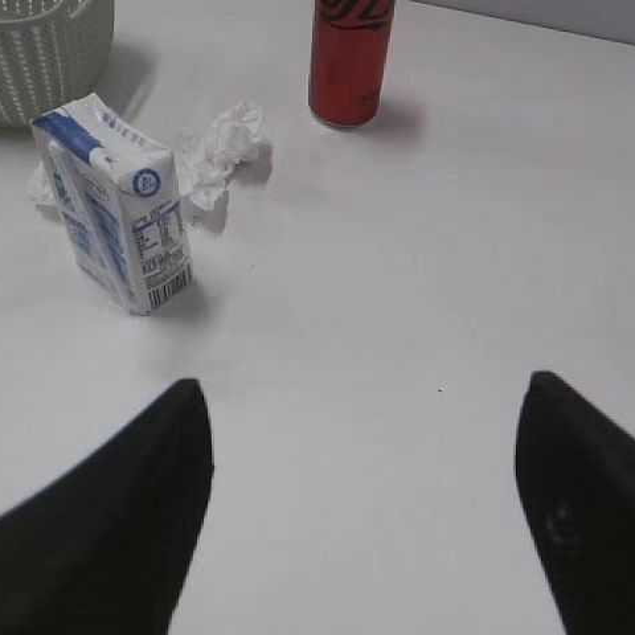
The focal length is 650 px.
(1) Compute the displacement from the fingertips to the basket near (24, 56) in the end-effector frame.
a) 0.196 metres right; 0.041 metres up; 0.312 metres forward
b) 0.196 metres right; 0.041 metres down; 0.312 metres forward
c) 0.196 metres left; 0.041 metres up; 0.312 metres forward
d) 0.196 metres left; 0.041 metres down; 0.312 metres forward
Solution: c
